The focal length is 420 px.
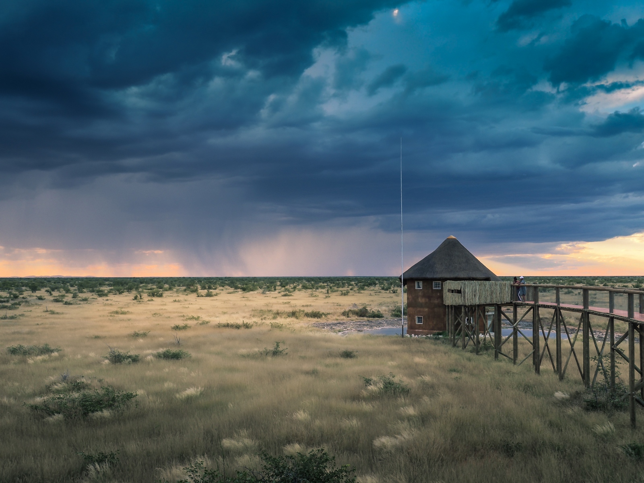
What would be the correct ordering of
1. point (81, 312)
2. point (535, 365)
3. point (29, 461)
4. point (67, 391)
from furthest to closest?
point (81, 312), point (535, 365), point (67, 391), point (29, 461)

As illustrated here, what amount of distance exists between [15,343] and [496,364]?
25584 millimetres

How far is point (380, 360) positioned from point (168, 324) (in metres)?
19.9

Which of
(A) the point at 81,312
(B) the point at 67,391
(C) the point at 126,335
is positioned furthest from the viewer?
(A) the point at 81,312

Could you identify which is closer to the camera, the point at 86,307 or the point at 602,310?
the point at 602,310

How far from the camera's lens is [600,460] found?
340 inches

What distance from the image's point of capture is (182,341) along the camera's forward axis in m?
25.6

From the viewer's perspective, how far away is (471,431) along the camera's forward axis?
10.3 m

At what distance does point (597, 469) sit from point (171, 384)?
12.5 metres

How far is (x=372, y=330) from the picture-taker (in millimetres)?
36031

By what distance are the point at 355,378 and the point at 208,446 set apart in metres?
7.76

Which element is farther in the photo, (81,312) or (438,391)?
(81,312)

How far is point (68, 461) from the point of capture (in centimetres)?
855

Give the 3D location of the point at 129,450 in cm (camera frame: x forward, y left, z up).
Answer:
(904, 417, -451)

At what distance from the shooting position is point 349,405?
1232cm

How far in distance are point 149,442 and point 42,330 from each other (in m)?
24.4

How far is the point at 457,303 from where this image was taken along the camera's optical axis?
1009 inches

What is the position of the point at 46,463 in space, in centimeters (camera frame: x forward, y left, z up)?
(834, 548, -441)

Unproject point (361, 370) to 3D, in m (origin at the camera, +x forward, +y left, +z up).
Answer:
(17.69, -1.66, -5.47)

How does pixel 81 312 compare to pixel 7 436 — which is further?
pixel 81 312

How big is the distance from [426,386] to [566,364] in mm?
6367

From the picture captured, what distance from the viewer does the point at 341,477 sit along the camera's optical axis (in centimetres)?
712

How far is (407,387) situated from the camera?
1437 cm
